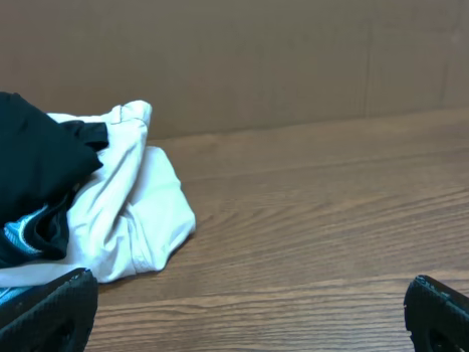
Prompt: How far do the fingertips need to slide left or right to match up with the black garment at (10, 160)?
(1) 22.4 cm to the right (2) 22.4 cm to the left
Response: (2) 22.4 cm to the left

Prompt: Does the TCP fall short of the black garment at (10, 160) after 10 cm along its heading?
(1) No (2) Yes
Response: (2) Yes

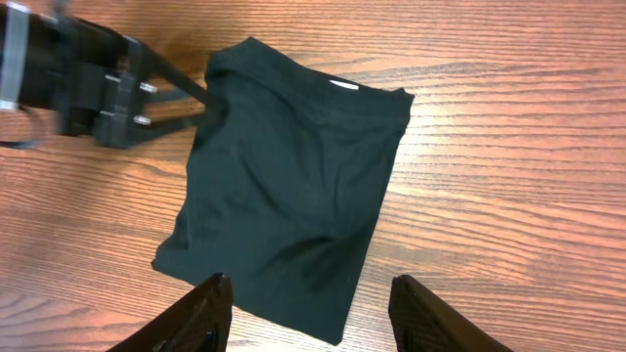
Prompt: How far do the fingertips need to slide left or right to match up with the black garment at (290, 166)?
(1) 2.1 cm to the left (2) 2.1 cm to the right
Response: (1) 2.1 cm to the left

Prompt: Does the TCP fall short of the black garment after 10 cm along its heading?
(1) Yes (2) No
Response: (1) Yes

